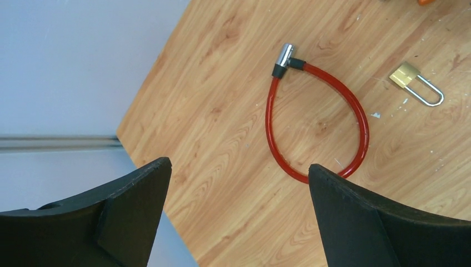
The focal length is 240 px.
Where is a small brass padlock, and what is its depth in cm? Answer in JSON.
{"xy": [406, 73], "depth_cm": 33.6}
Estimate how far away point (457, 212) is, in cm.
31.6
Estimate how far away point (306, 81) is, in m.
0.42
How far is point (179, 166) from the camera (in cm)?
57.6
